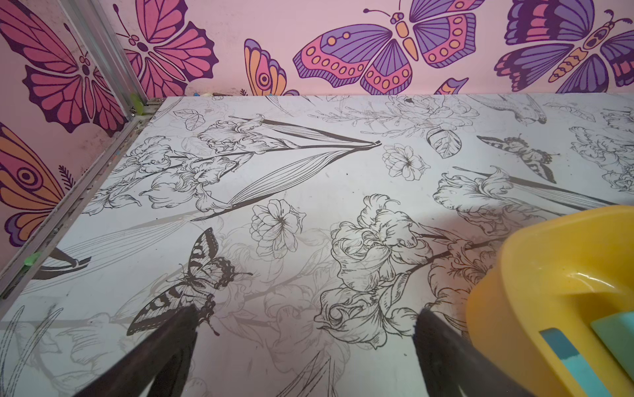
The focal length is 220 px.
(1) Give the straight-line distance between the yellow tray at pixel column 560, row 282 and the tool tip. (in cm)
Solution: 22.2 cm
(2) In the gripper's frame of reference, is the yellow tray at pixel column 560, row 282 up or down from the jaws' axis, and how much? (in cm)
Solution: 5.3 cm down
